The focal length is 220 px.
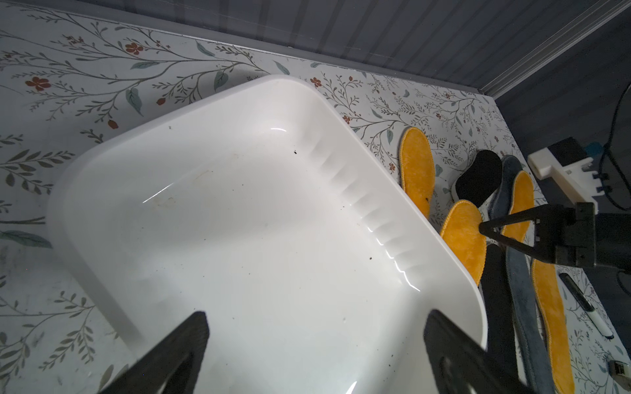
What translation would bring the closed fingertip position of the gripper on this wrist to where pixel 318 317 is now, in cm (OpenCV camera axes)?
(0.3, 7.0, 14.2)

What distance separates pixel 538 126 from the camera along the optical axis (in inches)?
23.66

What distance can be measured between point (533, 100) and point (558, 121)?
8.0 cm

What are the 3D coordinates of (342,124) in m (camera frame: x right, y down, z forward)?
(0.031, -0.077, 0.251)

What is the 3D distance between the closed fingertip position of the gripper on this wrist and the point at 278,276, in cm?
14.7

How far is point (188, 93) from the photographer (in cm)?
26.5

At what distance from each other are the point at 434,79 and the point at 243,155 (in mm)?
571

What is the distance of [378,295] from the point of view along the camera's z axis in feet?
0.901

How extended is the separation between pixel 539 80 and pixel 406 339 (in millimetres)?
746

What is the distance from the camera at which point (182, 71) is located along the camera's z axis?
0.891 feet

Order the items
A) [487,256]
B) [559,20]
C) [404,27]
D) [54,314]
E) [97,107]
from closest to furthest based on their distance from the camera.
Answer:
[54,314] < [97,107] < [487,256] < [404,27] < [559,20]

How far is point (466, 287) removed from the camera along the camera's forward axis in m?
0.250

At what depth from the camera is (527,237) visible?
1.574ft

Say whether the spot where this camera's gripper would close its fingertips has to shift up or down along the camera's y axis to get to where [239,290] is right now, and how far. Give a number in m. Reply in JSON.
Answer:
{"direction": "down", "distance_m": 0.035}

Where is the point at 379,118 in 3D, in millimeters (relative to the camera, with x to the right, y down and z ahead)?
(117, -134, 403)

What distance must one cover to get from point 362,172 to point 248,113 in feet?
0.470

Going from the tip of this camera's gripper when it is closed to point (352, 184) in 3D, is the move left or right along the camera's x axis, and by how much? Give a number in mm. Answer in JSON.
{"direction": "right", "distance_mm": 47}

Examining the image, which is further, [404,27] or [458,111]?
[458,111]

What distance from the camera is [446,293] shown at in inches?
10.44

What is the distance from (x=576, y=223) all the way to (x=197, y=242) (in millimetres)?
402

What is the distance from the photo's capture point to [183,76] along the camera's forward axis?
0.269 metres

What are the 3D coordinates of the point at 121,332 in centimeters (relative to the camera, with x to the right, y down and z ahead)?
(-10.8, 7.1, 12.4)

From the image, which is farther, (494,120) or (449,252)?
(494,120)

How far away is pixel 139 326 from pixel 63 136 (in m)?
0.192

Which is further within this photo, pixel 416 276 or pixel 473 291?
pixel 416 276

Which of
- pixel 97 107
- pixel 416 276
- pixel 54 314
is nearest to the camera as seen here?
pixel 54 314

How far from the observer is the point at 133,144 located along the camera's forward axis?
161 mm
